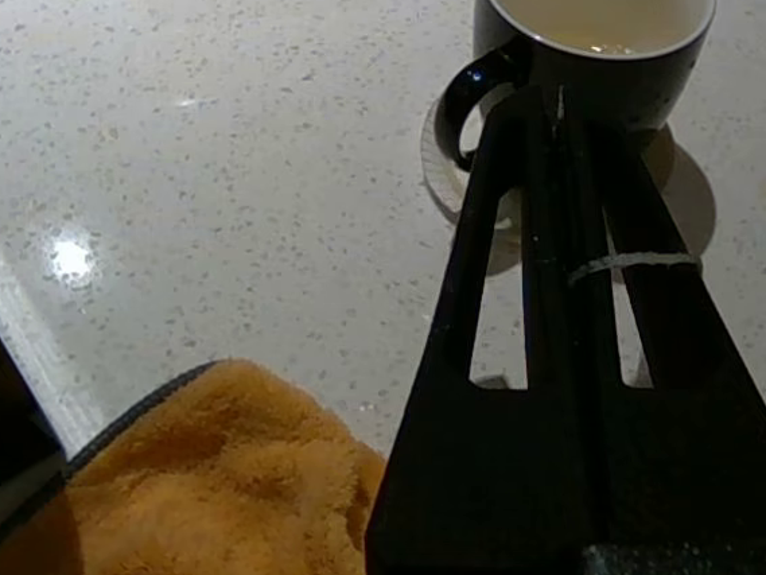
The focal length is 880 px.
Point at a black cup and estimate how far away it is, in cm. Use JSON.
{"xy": [595, 12], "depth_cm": 39.0}
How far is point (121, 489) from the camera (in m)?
0.28
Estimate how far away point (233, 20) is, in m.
0.45
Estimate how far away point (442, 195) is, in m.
0.38
